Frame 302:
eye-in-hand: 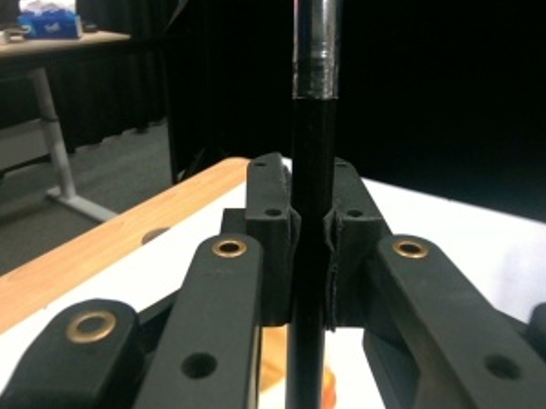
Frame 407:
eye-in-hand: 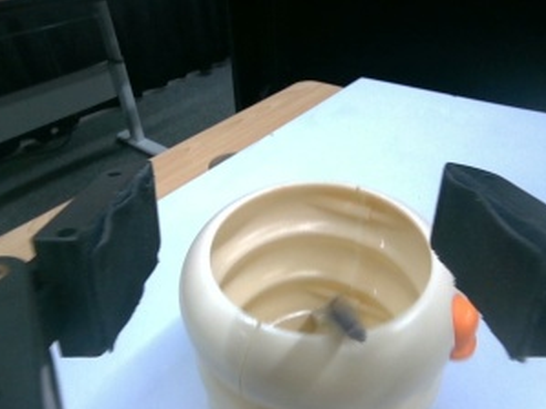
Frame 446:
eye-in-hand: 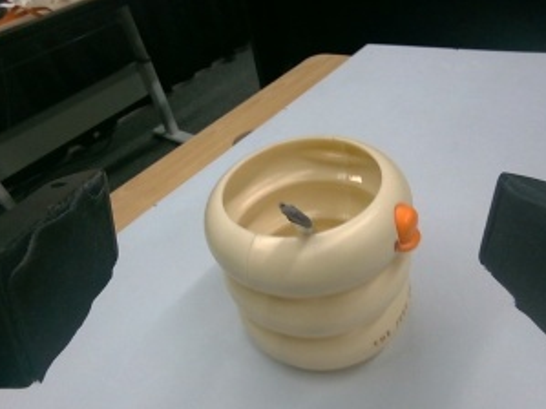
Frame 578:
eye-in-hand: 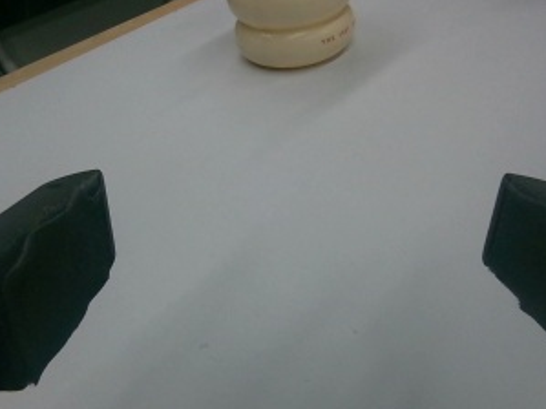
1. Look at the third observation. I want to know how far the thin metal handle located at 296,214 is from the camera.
0.15 metres.
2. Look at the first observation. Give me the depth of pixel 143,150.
2.37 metres.
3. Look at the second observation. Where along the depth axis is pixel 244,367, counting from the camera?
0.12 metres.
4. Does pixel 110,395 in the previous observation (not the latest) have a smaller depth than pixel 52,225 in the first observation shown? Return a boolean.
True
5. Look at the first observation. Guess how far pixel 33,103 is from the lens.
1.80 metres.
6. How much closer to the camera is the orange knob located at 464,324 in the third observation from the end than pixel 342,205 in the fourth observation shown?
0.09 metres.
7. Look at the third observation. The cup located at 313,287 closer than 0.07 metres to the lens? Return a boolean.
False
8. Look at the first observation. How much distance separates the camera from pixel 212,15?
1.08 metres.
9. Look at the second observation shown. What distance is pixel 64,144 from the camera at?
1.91 metres.
